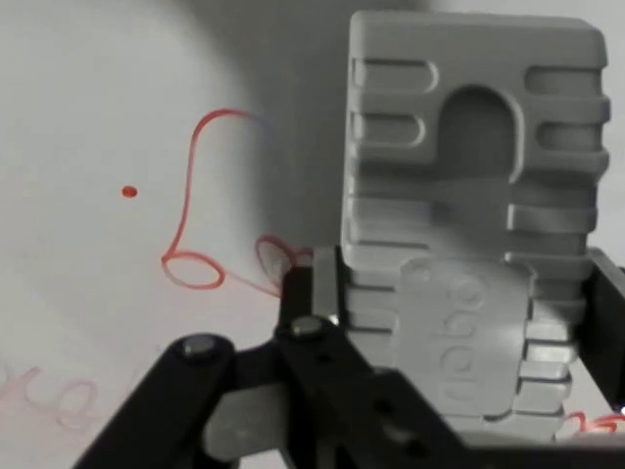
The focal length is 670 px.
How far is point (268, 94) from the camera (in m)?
0.243
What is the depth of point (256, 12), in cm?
23.5
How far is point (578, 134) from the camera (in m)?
0.144
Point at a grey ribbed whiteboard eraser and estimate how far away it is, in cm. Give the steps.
Location: (477, 159)
Edge pixels: (342, 220), (591, 231)
Size in the image = sqrt((591 - 342)^2 + (231 - 220)^2) = 249 px
True size ≈ 5.5 cm
Distance = focal length * true size / size in the image = 670 * 5.5 / 249 = 14.8 cm
